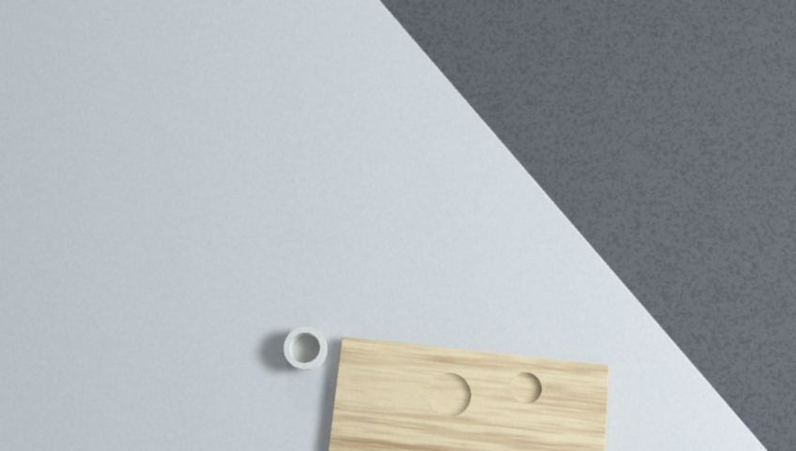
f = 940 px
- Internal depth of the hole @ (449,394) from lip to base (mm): 3 mm
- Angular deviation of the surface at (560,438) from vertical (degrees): 90°
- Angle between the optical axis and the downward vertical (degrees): 15°
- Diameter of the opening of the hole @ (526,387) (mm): 24 mm
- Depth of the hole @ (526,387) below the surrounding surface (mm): 4 mm
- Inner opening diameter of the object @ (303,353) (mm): 24 mm
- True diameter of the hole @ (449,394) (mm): 34 mm
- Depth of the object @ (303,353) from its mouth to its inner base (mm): 14 mm
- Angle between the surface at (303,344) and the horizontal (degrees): 0°
